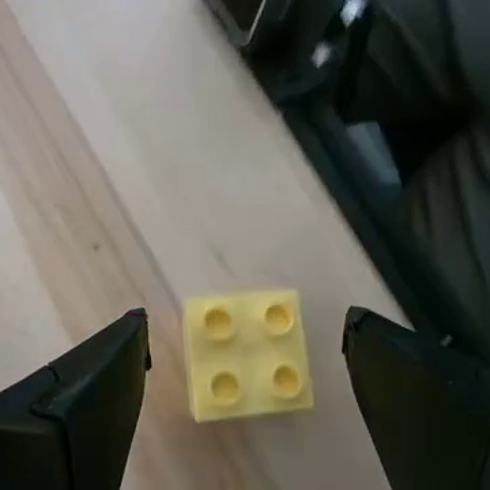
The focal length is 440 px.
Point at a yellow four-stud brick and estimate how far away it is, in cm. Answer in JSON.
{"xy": [245, 357], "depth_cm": 11.9}
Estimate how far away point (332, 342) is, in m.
0.14
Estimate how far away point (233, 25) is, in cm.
15.2
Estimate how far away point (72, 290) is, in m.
0.14
